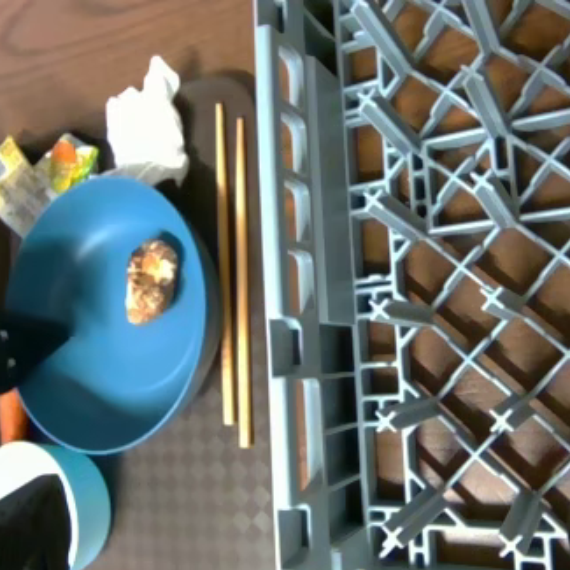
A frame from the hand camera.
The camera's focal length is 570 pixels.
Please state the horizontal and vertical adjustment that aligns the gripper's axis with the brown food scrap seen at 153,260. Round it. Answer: Left 5 in, down 3 in.
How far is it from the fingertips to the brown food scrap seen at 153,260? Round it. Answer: 14 in.
